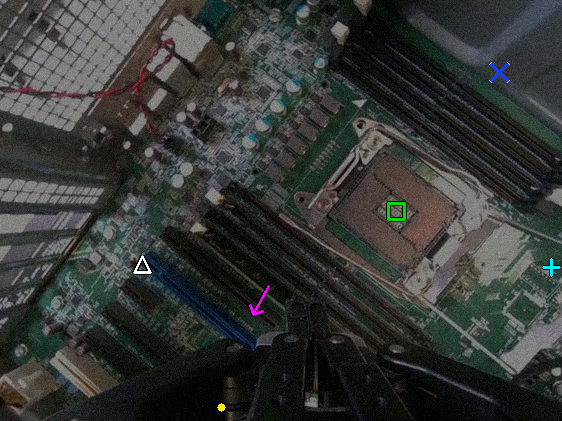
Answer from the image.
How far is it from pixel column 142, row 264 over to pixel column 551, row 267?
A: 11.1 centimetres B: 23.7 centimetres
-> B
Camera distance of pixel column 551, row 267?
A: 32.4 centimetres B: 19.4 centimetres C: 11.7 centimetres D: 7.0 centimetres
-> B
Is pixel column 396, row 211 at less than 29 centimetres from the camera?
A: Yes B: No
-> A
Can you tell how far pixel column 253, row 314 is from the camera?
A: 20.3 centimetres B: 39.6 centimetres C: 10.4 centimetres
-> A
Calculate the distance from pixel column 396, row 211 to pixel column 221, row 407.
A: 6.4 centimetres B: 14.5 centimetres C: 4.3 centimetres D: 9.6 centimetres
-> B
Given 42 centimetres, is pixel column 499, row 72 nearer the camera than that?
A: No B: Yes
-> B
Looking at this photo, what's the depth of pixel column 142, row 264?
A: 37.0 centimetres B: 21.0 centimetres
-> B
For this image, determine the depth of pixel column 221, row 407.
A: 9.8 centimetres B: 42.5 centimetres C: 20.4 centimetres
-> A
